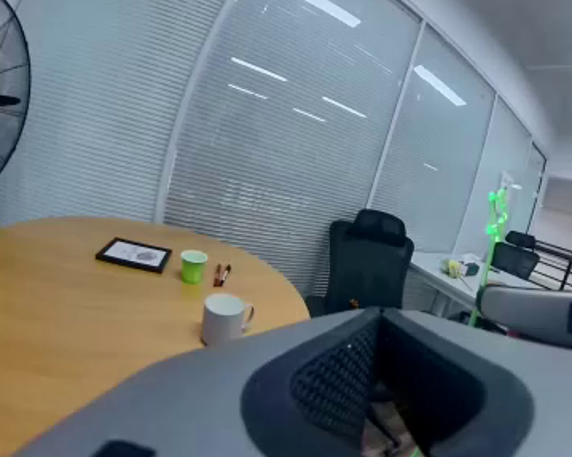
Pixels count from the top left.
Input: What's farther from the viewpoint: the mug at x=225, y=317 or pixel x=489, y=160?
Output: Pixel x=489, y=160.
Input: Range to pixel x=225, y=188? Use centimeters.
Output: 120.6 centimeters.
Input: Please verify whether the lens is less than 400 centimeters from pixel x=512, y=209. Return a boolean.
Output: True
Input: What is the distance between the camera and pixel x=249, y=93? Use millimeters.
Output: 1081 millimeters.
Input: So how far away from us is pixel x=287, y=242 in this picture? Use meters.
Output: 1.372 meters.
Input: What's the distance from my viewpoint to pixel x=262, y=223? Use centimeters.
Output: 130.3 centimeters.
